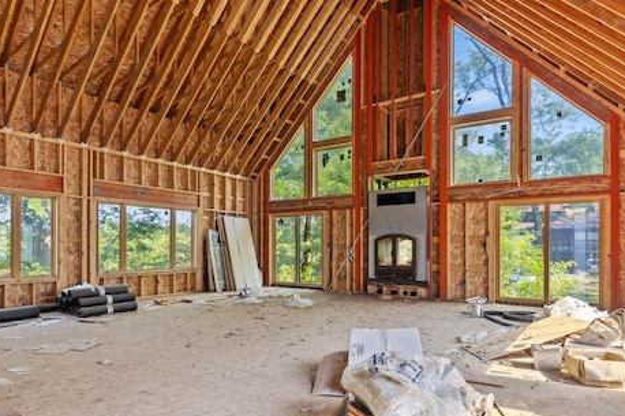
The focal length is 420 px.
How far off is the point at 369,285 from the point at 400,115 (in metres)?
4.13

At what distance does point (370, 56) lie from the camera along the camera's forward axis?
418 inches

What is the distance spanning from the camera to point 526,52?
827 centimetres

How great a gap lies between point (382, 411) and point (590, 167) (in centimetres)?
750

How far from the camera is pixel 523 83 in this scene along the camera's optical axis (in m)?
8.49

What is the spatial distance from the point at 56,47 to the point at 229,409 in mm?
7639

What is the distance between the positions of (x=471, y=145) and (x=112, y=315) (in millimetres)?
7771

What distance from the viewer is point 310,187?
11.4 m

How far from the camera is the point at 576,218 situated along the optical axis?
7.87m

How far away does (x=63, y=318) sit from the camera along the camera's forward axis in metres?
6.86

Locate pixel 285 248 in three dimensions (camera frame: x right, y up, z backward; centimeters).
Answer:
(-76, -119, -1193)

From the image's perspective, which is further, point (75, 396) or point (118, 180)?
point (118, 180)

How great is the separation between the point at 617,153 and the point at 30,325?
33.1ft

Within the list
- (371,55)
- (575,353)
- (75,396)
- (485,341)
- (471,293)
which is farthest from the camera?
(371,55)

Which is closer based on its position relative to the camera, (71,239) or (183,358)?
(183,358)

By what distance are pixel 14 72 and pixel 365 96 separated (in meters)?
7.26

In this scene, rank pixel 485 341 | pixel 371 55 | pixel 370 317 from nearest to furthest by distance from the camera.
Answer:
pixel 485 341 < pixel 370 317 < pixel 371 55

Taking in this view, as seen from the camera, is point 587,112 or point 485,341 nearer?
point 485,341

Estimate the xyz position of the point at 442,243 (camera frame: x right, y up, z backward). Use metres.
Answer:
(2.82, -0.79, -9.09)

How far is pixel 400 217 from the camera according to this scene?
9.59m

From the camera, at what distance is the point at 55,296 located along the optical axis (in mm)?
7804

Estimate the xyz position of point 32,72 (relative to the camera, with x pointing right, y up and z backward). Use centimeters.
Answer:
(-508, 242, -783)

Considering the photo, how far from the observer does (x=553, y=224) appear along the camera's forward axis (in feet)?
26.4
